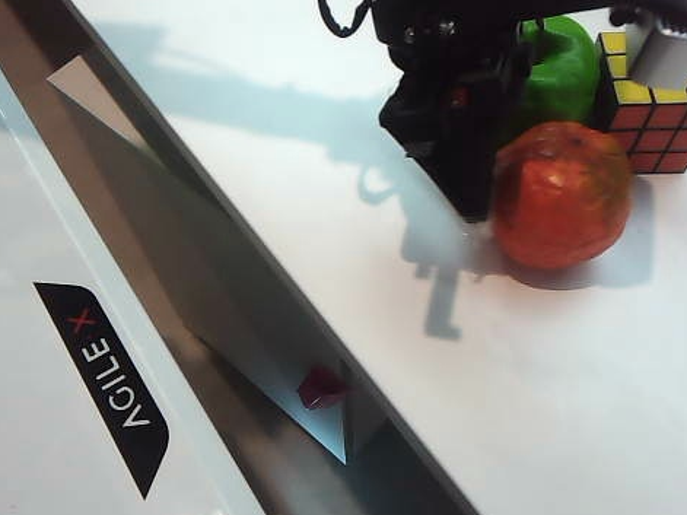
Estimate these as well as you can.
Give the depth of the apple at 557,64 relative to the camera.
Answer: 367mm
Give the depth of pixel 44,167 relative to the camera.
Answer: 440mm
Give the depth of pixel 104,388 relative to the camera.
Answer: 350mm
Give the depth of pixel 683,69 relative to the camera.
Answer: 263mm
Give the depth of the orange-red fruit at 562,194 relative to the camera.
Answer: 329mm
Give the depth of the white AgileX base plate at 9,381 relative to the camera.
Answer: 351mm
